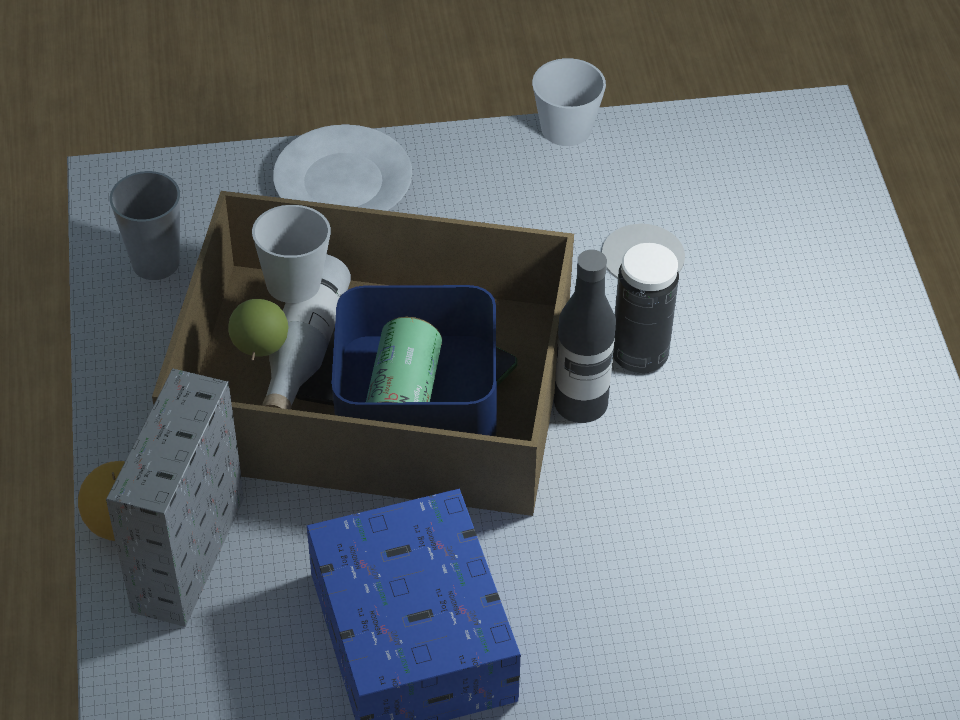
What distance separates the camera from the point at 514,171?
2471 mm

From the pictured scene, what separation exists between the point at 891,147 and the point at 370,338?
1796 millimetres

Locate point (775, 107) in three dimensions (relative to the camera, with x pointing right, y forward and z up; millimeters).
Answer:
(371, 2548, 317)

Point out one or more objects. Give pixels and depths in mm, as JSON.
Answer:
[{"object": "cup", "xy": [292, 251], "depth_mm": 2251}, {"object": "bottle", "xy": [306, 336], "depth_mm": 2192}]

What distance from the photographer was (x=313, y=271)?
7.201 feet

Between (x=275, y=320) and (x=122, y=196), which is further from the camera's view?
(x=122, y=196)

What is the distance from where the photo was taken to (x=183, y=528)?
1.968 m

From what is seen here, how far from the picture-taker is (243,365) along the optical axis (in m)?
2.267

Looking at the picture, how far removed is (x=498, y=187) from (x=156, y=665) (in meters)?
0.753

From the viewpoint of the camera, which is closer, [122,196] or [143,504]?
[143,504]

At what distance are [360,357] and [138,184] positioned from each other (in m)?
0.334

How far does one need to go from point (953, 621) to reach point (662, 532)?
0.310 meters

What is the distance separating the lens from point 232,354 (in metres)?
2.277

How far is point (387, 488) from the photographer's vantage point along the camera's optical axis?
84.54 inches

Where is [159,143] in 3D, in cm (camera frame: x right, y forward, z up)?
(-59.3, 375.8, 40.1)

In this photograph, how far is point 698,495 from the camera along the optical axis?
2.163 metres

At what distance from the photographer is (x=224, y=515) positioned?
82.53 inches

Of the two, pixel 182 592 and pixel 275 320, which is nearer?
pixel 182 592
